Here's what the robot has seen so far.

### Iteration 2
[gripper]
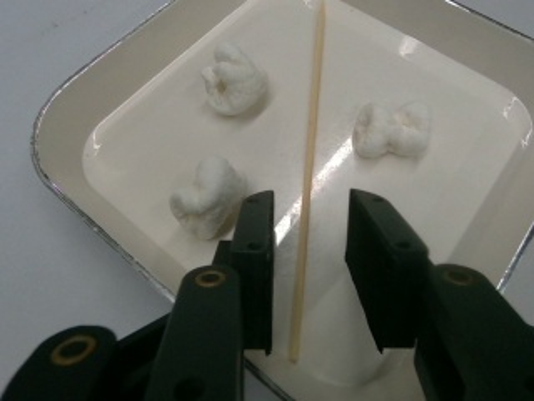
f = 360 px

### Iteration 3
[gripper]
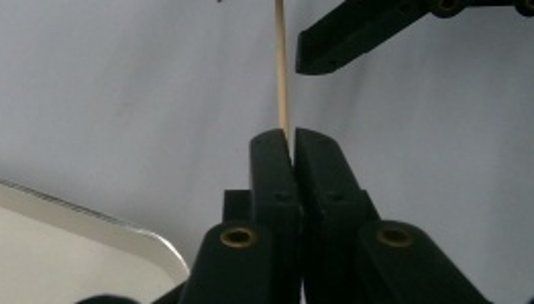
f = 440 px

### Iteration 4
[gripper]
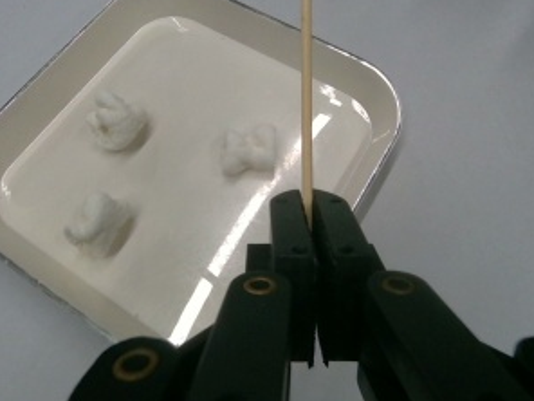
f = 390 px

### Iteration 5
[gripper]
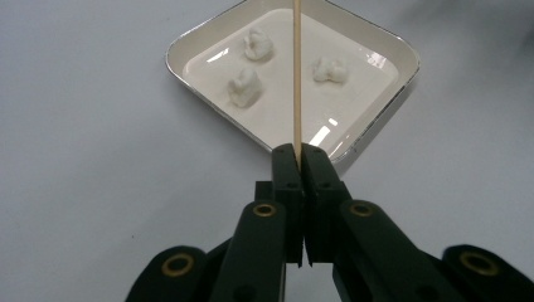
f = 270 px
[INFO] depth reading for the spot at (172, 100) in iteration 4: 0.187 metres
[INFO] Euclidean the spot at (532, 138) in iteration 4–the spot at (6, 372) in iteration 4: 0.244 metres
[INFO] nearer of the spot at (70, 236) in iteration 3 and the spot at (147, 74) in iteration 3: The spot at (70, 236) in iteration 3
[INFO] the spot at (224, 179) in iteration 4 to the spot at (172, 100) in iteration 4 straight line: 0.050 metres
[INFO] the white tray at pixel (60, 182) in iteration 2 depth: 0.116 metres
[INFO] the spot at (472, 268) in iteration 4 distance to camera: 0.159 metres
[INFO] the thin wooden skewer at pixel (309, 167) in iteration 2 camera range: 0.131 metres
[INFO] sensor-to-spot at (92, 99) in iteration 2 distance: 0.134 metres
